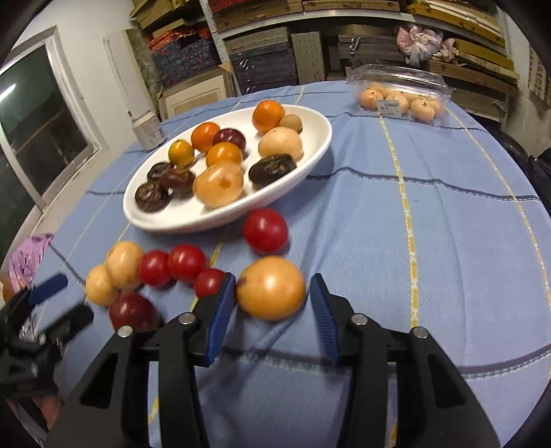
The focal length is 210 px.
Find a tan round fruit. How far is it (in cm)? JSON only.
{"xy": [270, 285], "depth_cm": 10.9}
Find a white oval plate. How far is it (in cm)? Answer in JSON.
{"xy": [205, 218], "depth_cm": 13.9}
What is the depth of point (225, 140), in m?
0.220
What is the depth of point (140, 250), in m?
0.161
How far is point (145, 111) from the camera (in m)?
1.208
